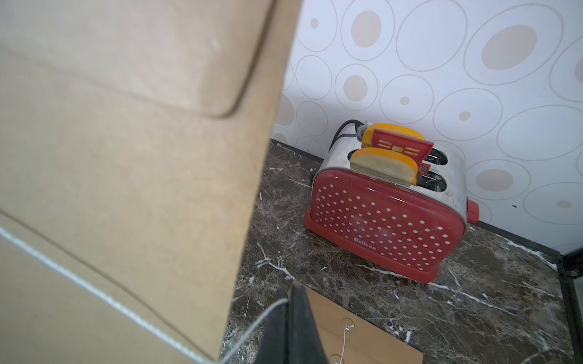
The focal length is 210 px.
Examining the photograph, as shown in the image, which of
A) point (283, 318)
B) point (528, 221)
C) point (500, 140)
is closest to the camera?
point (283, 318)

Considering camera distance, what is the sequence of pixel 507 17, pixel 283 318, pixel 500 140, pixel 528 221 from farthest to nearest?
pixel 528 221, pixel 500 140, pixel 507 17, pixel 283 318

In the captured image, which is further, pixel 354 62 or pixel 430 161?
pixel 354 62

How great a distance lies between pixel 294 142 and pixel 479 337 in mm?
602

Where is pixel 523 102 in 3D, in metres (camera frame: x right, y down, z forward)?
(0.391, -0.125, 0.348)

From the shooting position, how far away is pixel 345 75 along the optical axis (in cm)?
48.2

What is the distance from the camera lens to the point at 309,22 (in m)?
0.45

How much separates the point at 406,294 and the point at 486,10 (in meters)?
0.46

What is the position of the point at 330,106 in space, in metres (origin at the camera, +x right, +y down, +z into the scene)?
(0.105, -0.189, 0.554)

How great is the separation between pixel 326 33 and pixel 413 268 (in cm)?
48.0

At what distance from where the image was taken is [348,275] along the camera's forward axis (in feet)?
1.39

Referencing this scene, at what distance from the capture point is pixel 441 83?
1.290 ft

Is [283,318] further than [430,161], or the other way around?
[430,161]

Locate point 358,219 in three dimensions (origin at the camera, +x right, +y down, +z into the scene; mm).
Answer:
(121, 62, 371)

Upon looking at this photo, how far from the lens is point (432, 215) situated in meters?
0.30

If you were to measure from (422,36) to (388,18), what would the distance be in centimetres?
6.7

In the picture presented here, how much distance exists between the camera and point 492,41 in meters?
0.33

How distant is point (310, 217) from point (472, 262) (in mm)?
346

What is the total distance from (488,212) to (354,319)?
0.41 metres

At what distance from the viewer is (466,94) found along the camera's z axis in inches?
15.11

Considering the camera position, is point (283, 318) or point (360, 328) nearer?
point (283, 318)

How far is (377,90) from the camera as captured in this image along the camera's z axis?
1.526ft

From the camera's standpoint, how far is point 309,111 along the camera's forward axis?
601mm
